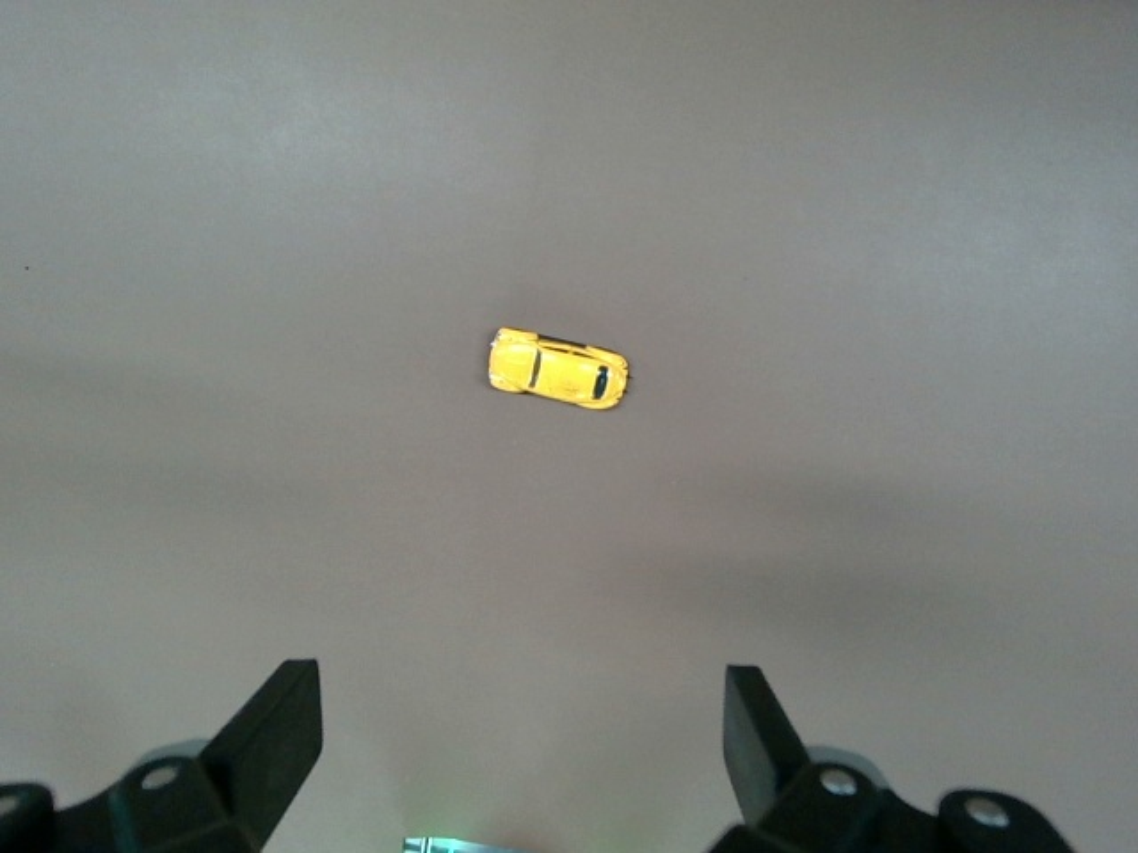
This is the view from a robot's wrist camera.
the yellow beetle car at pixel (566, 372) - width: 43 mm
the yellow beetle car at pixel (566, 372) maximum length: 106 mm
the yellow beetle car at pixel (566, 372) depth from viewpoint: 510 mm
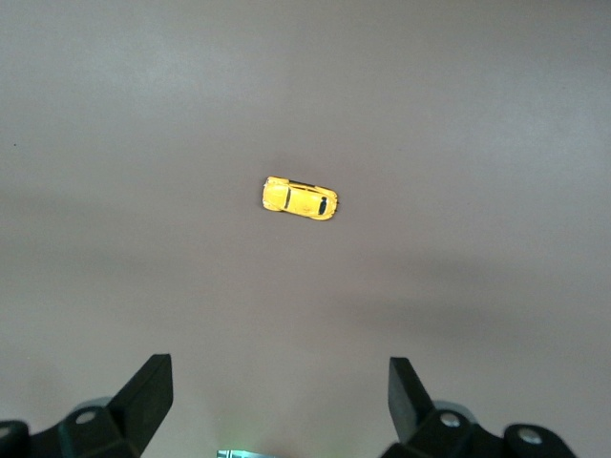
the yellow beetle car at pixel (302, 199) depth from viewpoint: 511 mm
